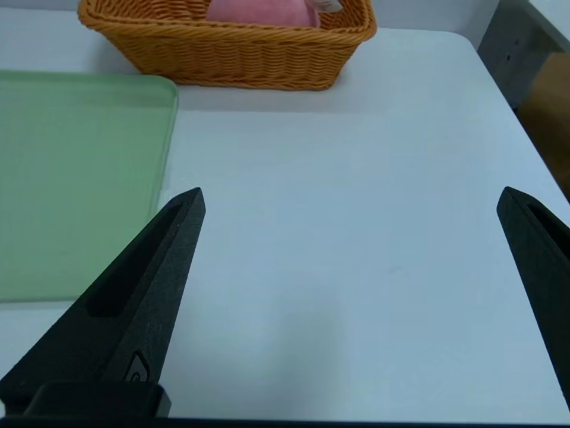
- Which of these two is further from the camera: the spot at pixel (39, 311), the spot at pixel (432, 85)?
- The spot at pixel (432, 85)
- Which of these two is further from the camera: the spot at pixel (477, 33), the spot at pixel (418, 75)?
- The spot at pixel (477, 33)
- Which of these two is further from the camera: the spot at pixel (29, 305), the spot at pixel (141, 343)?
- The spot at pixel (29, 305)
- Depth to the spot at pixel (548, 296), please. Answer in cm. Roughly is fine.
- 8 centimeters
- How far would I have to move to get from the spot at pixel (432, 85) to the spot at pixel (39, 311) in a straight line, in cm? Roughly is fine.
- 47 centimeters
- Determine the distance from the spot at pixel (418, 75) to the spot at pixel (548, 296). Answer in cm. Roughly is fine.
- 46 centimeters
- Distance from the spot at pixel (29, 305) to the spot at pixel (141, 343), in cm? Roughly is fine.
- 27 centimeters
